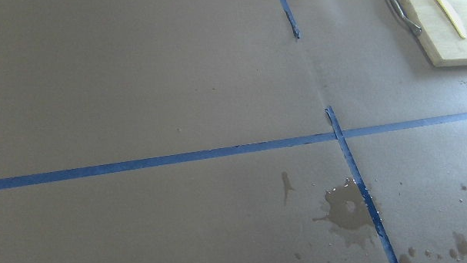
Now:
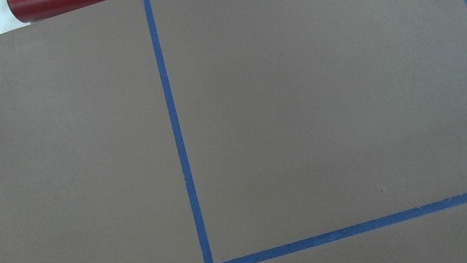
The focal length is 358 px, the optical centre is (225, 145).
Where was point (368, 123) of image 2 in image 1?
[178, 70]
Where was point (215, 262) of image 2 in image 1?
out of view
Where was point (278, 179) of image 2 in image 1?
[71, 104]
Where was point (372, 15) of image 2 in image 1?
out of view
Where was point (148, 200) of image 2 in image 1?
out of view
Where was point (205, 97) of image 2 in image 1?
[8, 13]
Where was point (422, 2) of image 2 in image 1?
out of view
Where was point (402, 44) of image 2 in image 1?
[221, 15]
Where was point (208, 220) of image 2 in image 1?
out of view
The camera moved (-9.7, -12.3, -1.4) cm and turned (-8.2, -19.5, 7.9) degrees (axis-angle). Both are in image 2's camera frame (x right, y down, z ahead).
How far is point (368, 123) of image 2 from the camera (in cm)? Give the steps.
In image 1: (178, 70)
Lens distortion: small
Without the rotation = (178, 70) rotated by (8.2, 19.5, -7.9) degrees = (287, 12)
Shift in y = 12 - 123 = -111 px
Pixels from centre = 12 - 145 = -133 px
Depth = (focal length * move down - pixels from centre * move ahead) / shift = (358 * (-12.3) - (-133) * (-1.4)) / (-111) = (-4403.4 - 186.2) / (-111) = -4589.6 / (-111) = 41.3 cm
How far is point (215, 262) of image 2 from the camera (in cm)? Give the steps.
In image 1: out of view, so can't triangulate
Depth ≈ 39.2 cm
